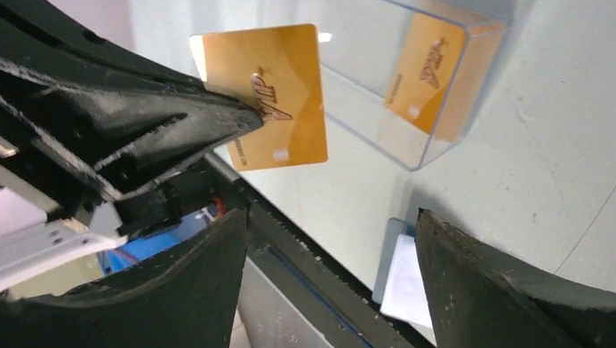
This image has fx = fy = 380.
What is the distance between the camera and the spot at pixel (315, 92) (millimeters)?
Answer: ~182 mm.
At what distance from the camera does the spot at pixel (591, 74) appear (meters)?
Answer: ~0.203 m.
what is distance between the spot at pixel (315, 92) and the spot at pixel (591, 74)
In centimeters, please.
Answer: ~15.9 cm.
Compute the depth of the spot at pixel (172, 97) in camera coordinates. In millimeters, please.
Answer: ~171 mm.
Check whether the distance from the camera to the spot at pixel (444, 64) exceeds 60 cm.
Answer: No.
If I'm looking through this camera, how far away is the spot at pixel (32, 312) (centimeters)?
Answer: ~4.6 cm.
